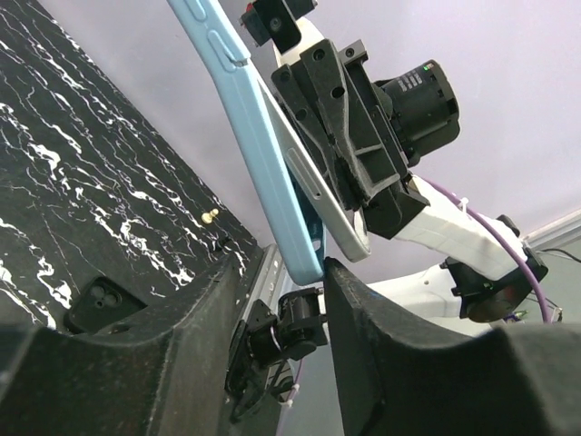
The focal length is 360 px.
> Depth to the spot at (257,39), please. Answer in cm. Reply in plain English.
In camera coordinates, the spot at (257,39) has a depth of 24.1 cm.
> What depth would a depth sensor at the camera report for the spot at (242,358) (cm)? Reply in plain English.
In camera coordinates, the spot at (242,358) has a depth of 55.0 cm.
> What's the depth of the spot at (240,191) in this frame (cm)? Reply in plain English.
The spot at (240,191) lies at roughly 76.6 cm from the camera.
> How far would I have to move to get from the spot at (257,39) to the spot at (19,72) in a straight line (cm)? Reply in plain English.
In the real scene, the spot at (257,39) and the spot at (19,72) are separated by 46.5 cm, point to point.
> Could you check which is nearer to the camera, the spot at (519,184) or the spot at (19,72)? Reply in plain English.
Out of the spot at (519,184) and the spot at (19,72), closest to the camera is the spot at (19,72).
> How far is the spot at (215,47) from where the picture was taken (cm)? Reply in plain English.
The distance between the camera and the spot at (215,47) comes out to 10.8 cm.
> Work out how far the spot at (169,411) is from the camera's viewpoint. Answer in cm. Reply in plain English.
The camera sees the spot at (169,411) at a depth of 6.3 cm.
